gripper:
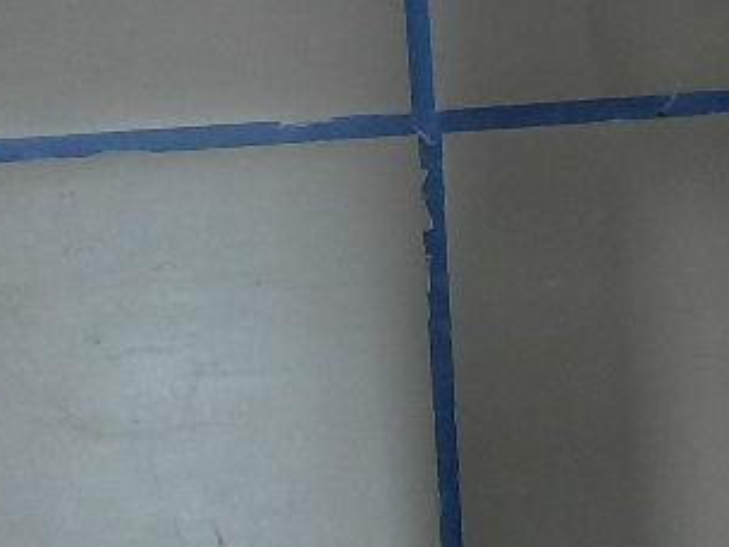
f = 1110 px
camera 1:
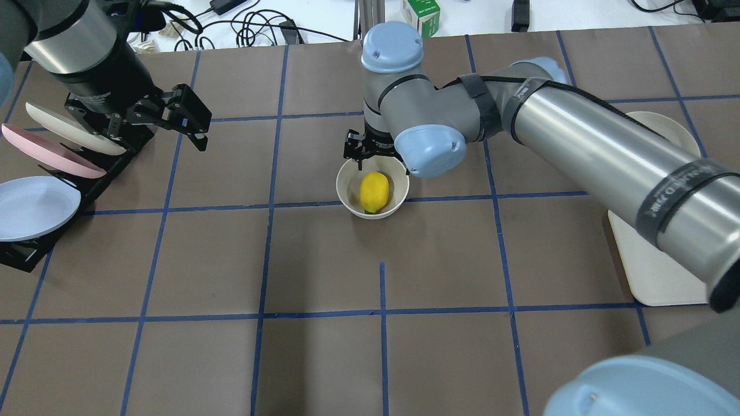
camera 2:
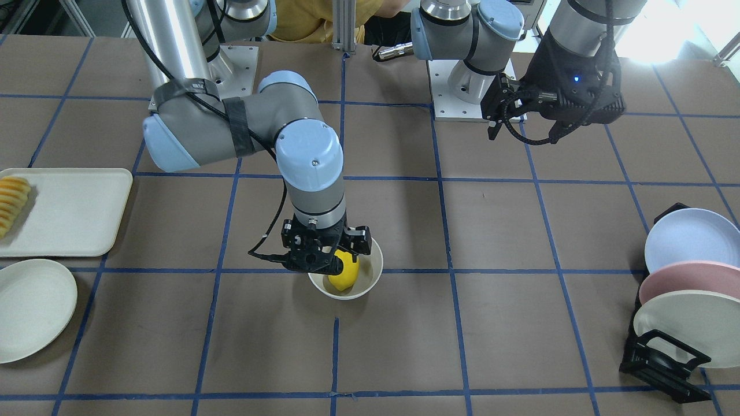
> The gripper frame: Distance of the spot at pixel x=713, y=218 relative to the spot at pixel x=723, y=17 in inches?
3.3
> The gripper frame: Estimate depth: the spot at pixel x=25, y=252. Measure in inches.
18.9
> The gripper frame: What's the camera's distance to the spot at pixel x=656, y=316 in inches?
19.2
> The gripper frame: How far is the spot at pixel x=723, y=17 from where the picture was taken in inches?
18.6
